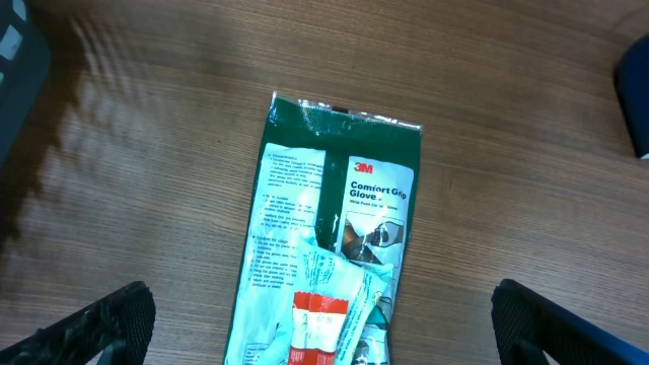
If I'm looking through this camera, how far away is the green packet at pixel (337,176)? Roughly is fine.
273 millimetres

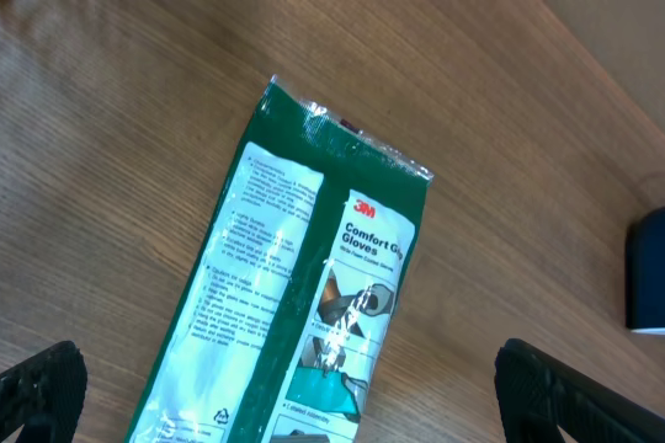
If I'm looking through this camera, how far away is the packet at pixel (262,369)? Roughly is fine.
221 millimetres

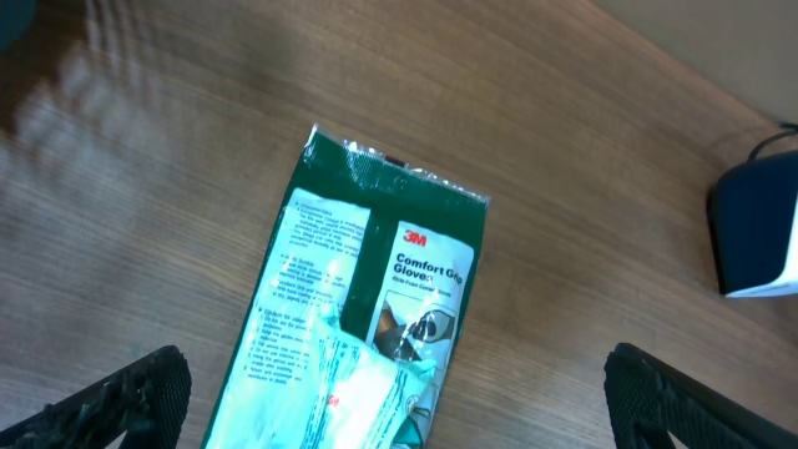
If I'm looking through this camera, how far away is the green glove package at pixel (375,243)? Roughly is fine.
261 millimetres

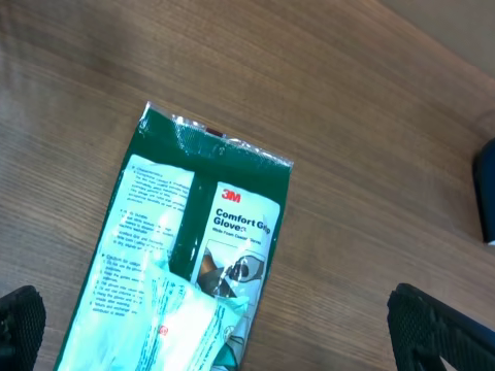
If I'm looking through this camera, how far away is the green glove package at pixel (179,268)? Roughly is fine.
244 millimetres

